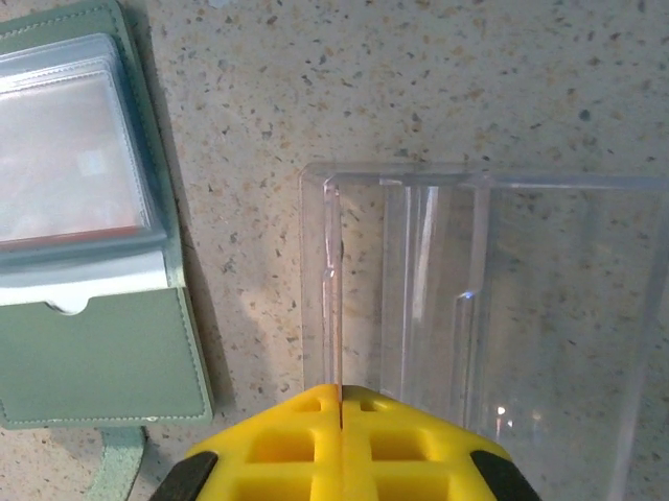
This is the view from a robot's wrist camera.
the spot at pixel (293, 427) camera depth (centimetres): 7.1
the card holder located at (104, 344)-the spot at pixel (370, 210) closer to camera: spot at pixel (370, 210)
range offset the spot at pixel (316, 367) behind the spot at pixel (610, 32) (centimetres): 4.1
depth offset the spot at pixel (383, 371) relative to the spot at pixel (369, 22) (centimetres): 2.6
the card holder located at (104, 344) distance from the spot at pixel (370, 210) (centimetres): 12.2
the spot at pixel (66, 235) range from camera (centimetres): 15.2
d(the spot at pixel (66, 235), the spot at pixel (610, 32)) (centimetres): 19.4
